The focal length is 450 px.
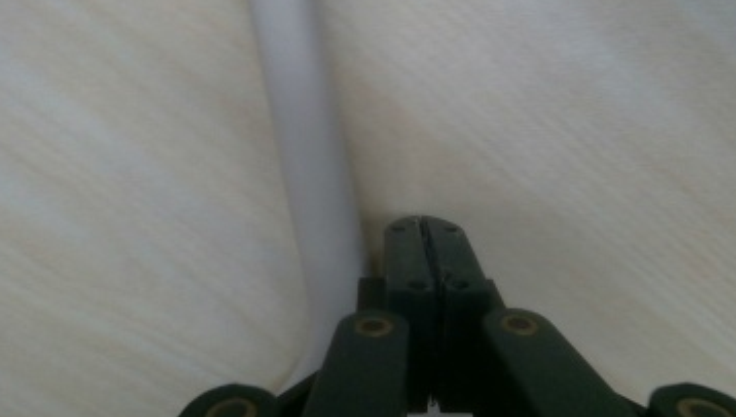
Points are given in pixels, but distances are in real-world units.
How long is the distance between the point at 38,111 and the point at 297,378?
0.310 ft

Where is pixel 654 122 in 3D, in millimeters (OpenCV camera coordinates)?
(69, -21, 106)

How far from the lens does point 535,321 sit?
70 mm

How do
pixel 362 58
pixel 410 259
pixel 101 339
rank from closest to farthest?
pixel 410 259 < pixel 362 58 < pixel 101 339

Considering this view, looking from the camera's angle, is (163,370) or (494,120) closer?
(494,120)

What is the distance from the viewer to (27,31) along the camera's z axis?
10.7cm

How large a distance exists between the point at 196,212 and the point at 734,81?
0.135 meters

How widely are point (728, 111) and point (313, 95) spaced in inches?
3.89

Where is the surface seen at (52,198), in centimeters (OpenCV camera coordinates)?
(-8.1, -0.3, 11.6)

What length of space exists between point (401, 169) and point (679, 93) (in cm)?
6.8

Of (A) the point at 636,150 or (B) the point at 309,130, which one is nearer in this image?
(B) the point at 309,130

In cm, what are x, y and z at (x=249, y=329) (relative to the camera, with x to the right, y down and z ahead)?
(-3.3, 3.4, 12.4)

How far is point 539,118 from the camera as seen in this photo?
0.107 metres

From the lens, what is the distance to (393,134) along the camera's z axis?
11.0cm

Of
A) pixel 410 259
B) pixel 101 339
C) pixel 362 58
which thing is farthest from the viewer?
pixel 101 339

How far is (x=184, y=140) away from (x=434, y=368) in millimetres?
81

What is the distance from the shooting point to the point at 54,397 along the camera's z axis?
13.1 centimetres

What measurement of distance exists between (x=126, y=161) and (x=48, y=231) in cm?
3.0

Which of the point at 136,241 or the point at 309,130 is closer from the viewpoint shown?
the point at 309,130

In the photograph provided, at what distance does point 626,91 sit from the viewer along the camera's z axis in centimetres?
10.5

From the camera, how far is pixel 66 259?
0.395ft

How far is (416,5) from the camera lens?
0.102 m

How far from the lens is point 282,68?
8.5 cm
